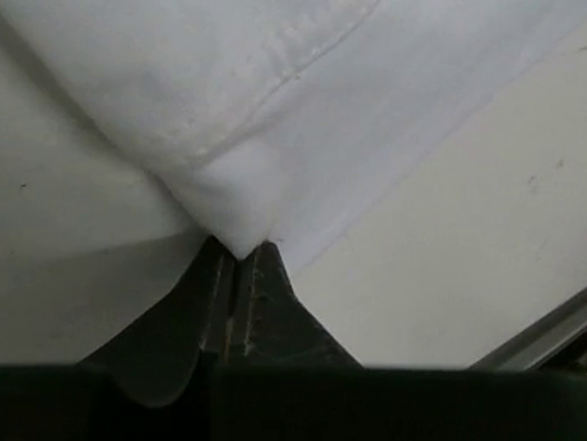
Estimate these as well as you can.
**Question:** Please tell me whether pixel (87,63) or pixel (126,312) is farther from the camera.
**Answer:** pixel (126,312)

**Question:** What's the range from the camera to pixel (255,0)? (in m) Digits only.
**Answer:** 0.114

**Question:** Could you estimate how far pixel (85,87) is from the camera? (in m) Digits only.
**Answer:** 0.102

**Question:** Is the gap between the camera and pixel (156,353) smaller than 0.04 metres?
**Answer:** No

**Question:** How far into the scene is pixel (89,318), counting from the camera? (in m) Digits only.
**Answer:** 0.134

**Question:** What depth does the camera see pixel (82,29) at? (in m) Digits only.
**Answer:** 0.095

